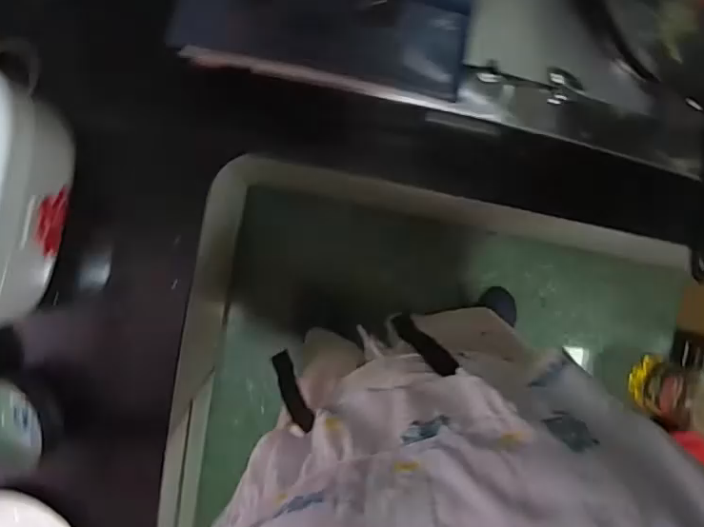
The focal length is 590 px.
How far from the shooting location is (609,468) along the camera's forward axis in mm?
263

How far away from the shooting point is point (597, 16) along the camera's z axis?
27.36 inches

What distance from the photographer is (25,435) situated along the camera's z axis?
24.28 inches

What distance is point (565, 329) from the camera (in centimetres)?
162.9

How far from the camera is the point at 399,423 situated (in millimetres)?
411

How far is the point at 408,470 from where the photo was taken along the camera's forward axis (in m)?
0.335

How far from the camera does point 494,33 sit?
0.711 metres
